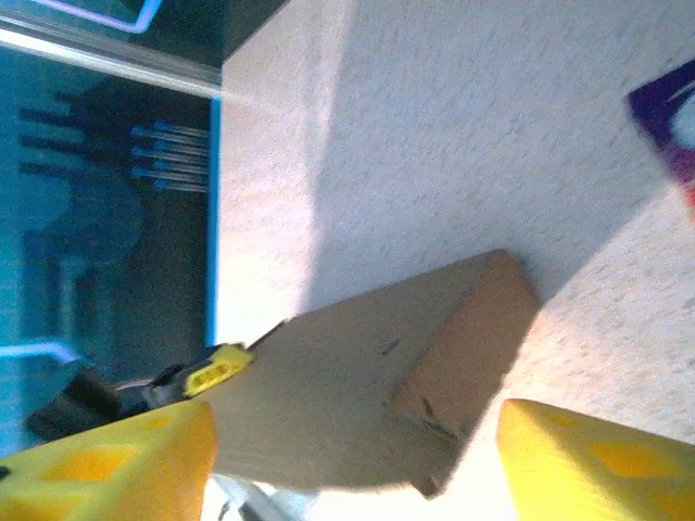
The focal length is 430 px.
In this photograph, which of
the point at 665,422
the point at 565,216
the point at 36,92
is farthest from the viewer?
the point at 36,92

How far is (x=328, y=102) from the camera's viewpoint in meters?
0.505

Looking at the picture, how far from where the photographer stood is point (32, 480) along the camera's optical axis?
0.202ft

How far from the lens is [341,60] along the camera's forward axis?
1.594ft

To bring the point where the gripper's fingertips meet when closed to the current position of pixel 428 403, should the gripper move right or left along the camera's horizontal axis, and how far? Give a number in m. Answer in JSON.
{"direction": "right", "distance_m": 0.036}

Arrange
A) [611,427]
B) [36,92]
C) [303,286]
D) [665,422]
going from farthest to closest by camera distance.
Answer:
[36,92] > [303,286] > [665,422] > [611,427]

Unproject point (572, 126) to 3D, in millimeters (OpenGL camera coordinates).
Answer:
(148, 91, -278)

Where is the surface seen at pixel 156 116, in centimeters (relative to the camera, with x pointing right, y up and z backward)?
(-35.8, 27.6, -78.7)

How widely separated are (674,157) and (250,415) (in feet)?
0.930

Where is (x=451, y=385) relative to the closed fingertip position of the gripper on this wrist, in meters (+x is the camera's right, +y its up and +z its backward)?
(0.050, -0.027, -0.122)

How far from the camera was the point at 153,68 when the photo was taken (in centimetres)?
75.2

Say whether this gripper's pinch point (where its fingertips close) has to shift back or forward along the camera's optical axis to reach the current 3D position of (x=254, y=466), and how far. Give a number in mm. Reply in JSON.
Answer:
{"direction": "forward", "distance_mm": 109}

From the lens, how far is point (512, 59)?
314 millimetres

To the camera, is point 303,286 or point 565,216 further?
point 303,286

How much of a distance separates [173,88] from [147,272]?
0.350m

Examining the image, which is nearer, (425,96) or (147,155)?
(425,96)

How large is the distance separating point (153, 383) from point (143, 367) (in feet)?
1.415

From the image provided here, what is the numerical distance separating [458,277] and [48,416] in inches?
15.18

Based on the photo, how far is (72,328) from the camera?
2.333ft

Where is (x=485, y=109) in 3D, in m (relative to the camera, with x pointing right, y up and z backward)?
(0.107, 0.122, -0.331)

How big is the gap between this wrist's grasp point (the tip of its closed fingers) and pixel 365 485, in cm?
9.0

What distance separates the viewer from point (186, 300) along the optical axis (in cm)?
82.7

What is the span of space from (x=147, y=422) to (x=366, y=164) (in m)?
0.396

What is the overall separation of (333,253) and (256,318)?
8.84 inches

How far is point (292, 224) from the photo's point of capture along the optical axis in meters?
0.569

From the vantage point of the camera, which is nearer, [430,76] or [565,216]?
[565,216]

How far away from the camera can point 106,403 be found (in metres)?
0.412
